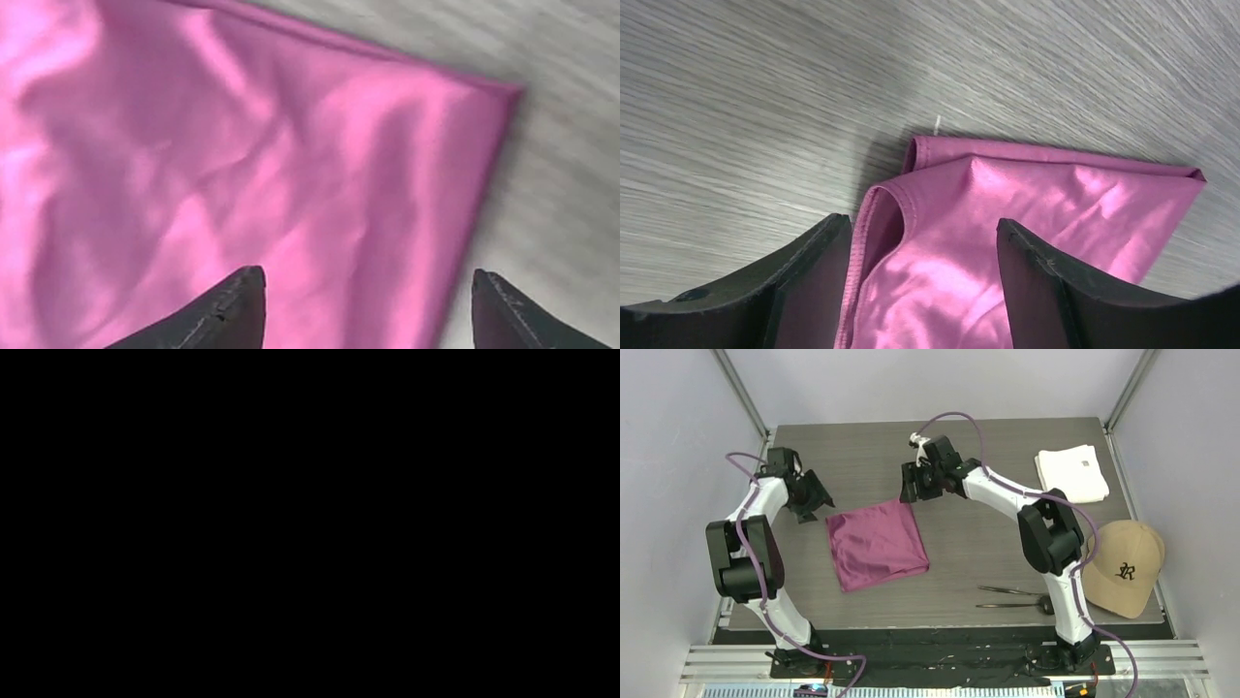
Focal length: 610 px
1. How far do I shift left or right to line up with the cloth near x=188, y=182?
0.079 m to the left
2. how far ahead along the gripper direction is the cloth near x=188, y=182
0.095 m
